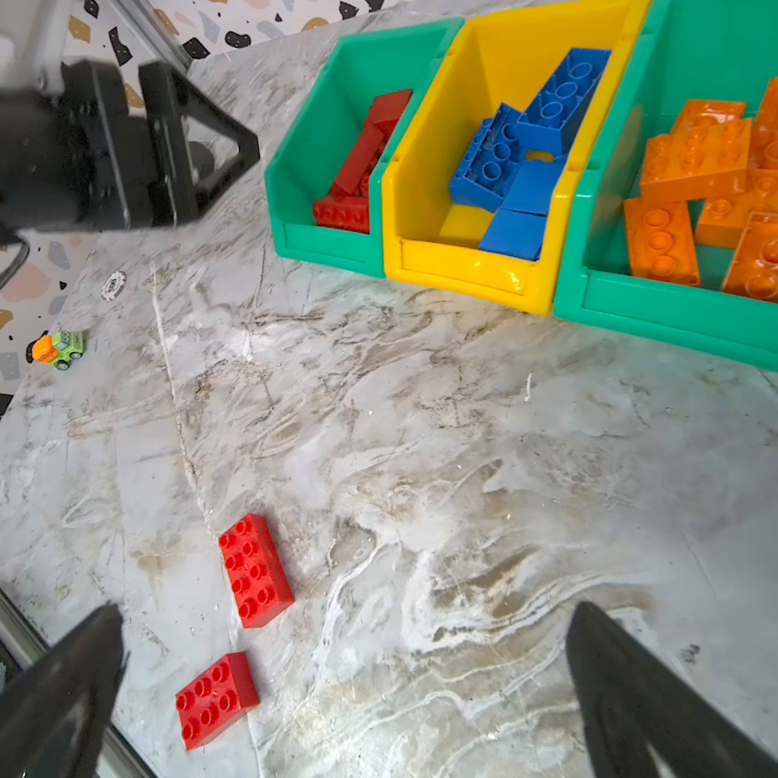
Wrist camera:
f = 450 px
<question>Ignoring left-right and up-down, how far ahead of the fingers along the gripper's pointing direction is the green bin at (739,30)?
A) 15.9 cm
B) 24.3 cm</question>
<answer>B</answer>
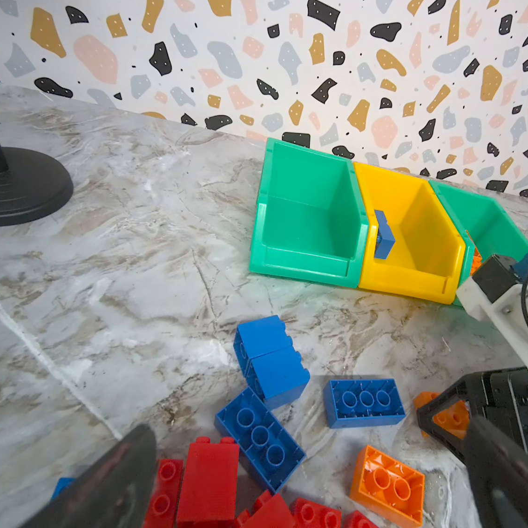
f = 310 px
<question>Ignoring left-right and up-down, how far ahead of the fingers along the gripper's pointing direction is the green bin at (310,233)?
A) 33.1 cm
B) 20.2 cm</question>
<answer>A</answer>
